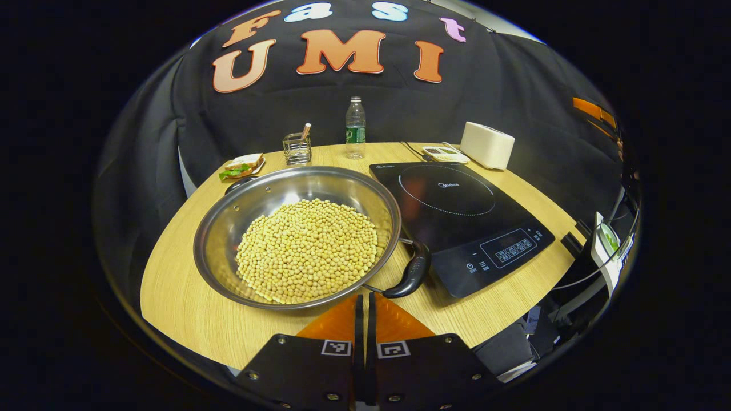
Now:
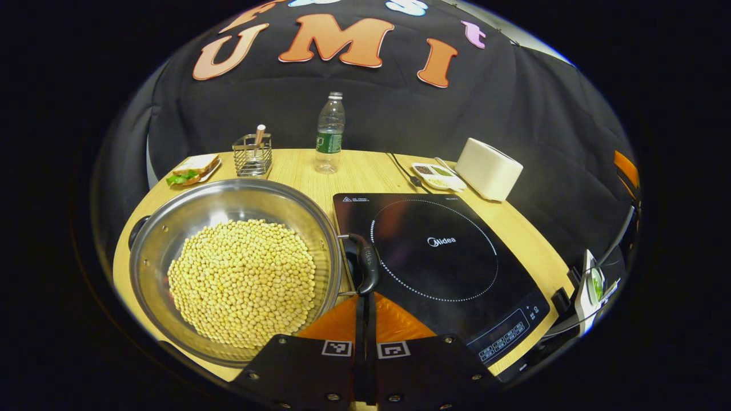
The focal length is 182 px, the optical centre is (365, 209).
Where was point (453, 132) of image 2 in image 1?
[453, 119]
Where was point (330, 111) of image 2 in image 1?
[354, 111]
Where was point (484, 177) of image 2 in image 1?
[483, 150]
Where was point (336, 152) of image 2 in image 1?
[362, 143]
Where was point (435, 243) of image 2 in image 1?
[444, 186]
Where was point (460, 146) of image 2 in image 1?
[461, 131]
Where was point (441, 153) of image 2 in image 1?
[446, 139]
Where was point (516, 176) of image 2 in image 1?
[510, 146]
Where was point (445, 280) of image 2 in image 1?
[453, 203]
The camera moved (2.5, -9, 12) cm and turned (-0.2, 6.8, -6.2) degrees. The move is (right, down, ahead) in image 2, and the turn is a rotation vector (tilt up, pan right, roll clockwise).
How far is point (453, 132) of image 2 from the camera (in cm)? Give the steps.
Same point in image 1: (453, 119)
Lens distortion: too large to triangulate
Depth ~ 76.3 cm
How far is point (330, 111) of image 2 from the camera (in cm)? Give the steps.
Same point in image 1: (354, 111)
Lens distortion: too large to triangulate
Depth ~ 36.1 cm
